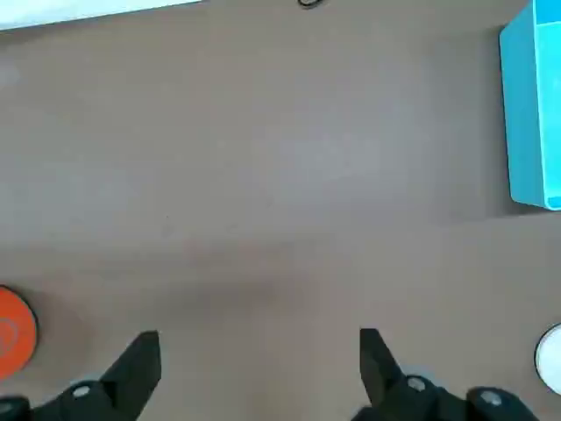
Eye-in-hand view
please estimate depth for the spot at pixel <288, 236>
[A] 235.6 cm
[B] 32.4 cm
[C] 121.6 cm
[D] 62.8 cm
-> [D]
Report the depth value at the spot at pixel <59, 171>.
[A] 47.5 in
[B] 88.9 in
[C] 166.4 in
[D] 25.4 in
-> [D]
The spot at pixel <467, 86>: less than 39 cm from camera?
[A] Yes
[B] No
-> [B]
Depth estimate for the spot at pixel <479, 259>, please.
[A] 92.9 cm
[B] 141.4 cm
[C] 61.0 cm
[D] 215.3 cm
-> [C]
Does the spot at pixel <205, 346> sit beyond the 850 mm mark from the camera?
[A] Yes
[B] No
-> [B]
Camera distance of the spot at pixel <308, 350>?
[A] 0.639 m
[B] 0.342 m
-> [A]
